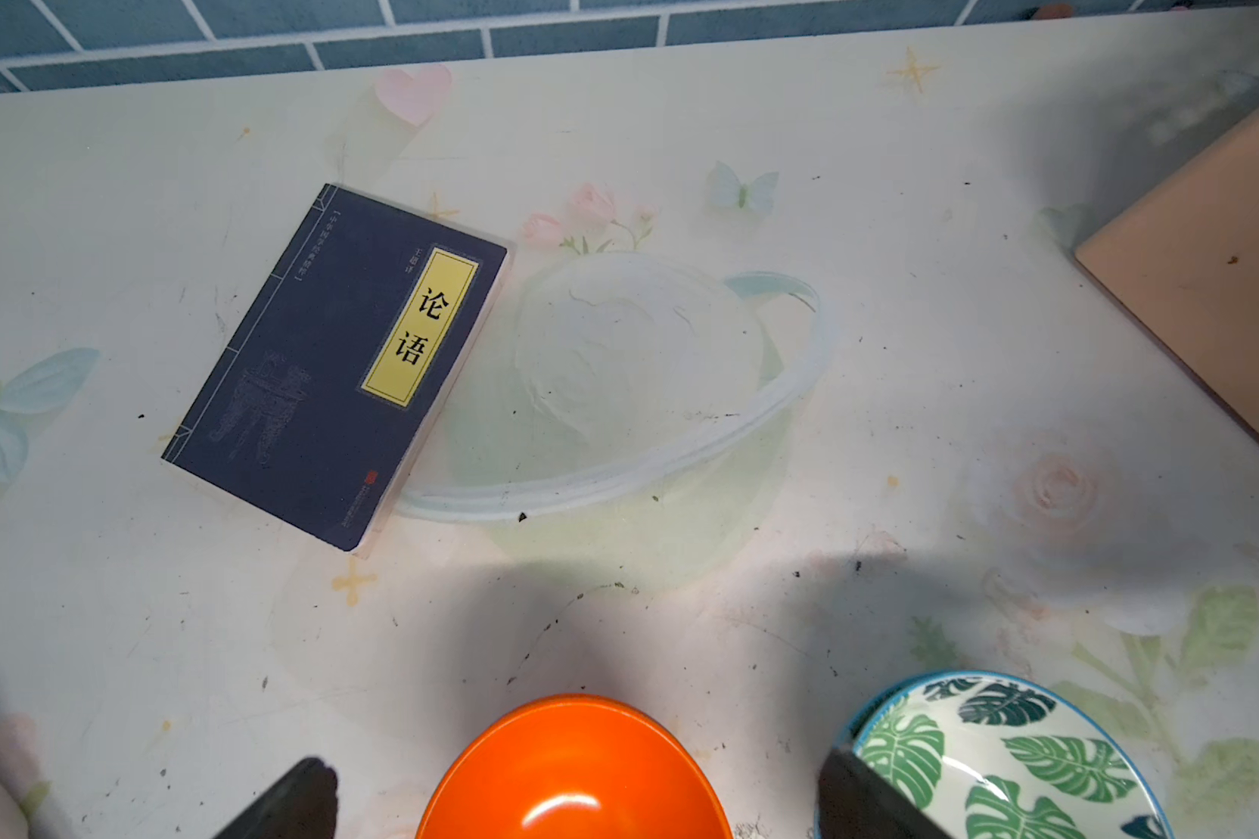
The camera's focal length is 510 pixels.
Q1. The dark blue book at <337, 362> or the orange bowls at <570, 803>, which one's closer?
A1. The closer one is the orange bowls.

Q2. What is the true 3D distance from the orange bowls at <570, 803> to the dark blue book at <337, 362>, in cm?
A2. Roughly 24.4 cm.

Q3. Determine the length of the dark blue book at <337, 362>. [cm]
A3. 18.1 cm or so.

